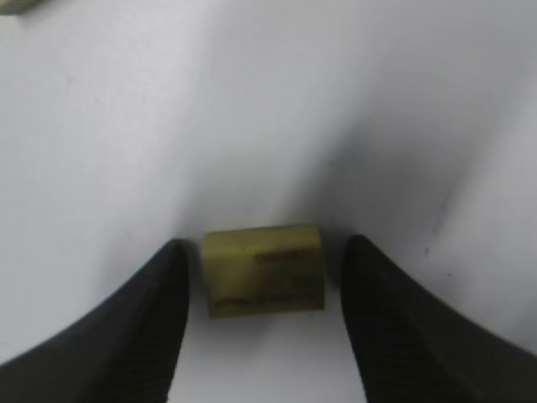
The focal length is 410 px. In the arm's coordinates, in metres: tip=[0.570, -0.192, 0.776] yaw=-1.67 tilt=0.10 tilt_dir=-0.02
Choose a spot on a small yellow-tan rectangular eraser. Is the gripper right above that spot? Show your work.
Small yellow-tan rectangular eraser: pixel (264, 269)
Spot straight below the gripper: (266, 272)
Offset right in the picture: about 0.000 m
Offset up in the picture: about 0.008 m
Picture right, in the arm's axes = (cos(yaw), sin(yaw)) = (cos(-1.67), sin(-1.67)) = (-0.099, -0.995)
Picture up, in the arm's axes = (-sin(yaw), cos(yaw)) = (0.995, -0.099)
Move = offset right * picture right + offset up * picture up = 0.000 * (-0.099, -0.995) + 0.008 * (0.995, -0.099) = (0.008, -0.001) m
Target = tip + move = (0.570, -0.192) + (0.008, -0.001) = (0.578, -0.193) m
Distance to move = sqrt(0.008^2 + (-0.001)^2) = 0.008 m
Lined up (within 0.02 m)? 0.008 < 0.02, so yes
